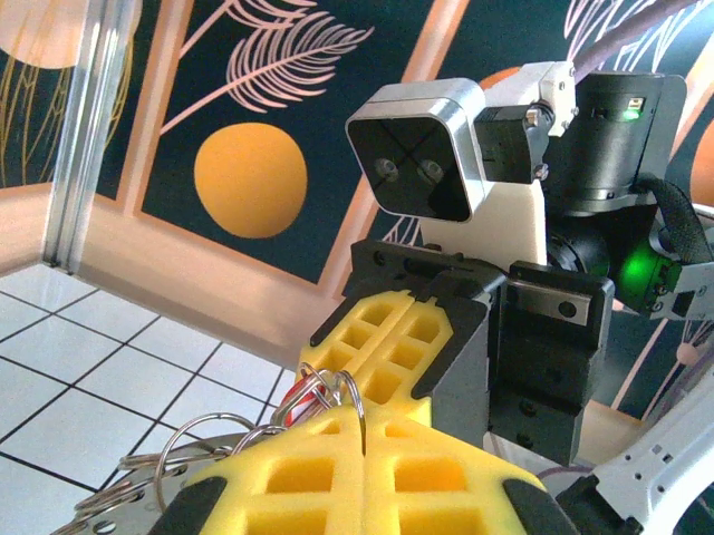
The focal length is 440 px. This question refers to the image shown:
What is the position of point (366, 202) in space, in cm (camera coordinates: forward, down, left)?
(67.5, -10.3, -1.8)

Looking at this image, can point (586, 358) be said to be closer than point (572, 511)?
Yes

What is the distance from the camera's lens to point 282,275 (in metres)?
0.72

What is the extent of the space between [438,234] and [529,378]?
66mm

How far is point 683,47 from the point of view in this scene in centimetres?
57.6

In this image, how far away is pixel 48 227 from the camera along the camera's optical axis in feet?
2.27

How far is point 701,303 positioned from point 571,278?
132mm

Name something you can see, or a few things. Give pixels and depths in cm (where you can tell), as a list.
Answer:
- red key [288, 405]: 11.7 cm
- keyring [359, 405]

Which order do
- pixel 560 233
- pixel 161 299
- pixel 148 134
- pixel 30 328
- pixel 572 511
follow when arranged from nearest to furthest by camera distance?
pixel 560 233, pixel 572 511, pixel 30 328, pixel 148 134, pixel 161 299

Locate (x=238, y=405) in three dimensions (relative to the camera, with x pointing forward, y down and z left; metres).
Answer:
(0.556, 0.171, 0.147)

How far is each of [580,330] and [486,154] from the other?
0.222 feet

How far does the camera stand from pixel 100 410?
1.521 ft

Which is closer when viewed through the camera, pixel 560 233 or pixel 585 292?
pixel 585 292

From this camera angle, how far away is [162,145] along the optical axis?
673 millimetres

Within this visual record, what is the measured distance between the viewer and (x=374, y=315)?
0.16m

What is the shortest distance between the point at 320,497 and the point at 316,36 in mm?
657

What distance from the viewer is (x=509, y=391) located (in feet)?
0.54

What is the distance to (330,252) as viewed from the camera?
70.3 centimetres
